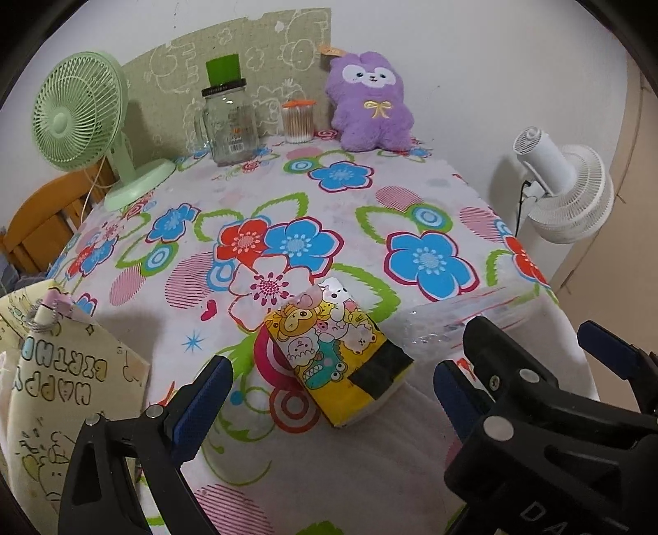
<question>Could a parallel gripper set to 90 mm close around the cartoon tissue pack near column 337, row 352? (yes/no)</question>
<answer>Yes.</answer>
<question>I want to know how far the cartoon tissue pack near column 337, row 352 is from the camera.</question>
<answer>About 12.5 cm from the camera.</answer>
